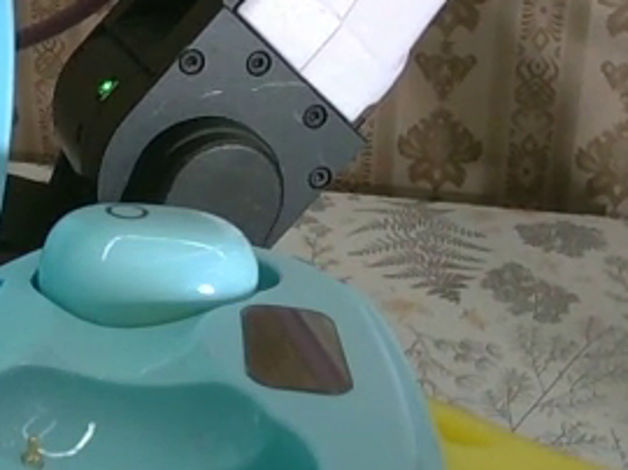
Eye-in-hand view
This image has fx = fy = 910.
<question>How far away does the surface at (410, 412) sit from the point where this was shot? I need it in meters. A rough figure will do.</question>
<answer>around 0.07 meters</answer>
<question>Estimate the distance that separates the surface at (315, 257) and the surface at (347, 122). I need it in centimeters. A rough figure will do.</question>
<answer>around 41 centimeters</answer>
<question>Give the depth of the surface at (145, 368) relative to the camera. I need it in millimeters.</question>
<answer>around 71 millimeters</answer>
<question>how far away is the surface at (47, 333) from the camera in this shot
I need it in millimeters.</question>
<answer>around 74 millimeters</answer>
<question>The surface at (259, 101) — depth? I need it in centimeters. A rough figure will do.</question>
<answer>around 23 centimeters</answer>
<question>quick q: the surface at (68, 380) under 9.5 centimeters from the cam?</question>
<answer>yep</answer>
